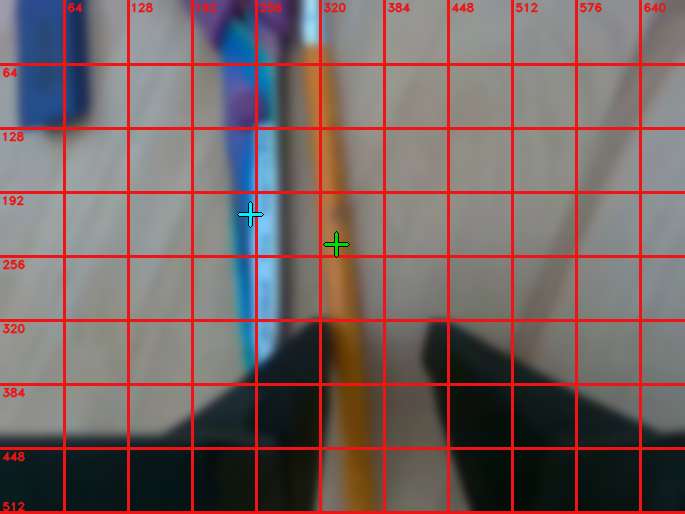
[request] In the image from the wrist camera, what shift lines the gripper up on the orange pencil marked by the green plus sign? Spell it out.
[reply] Left by one centimetre, then up by two centimetres.
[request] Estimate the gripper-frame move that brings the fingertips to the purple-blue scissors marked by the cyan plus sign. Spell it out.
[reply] Left by three centimetres, then up by three centimetres, then forward by two centimetres.
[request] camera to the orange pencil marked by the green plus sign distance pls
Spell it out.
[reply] Eleven centimetres.
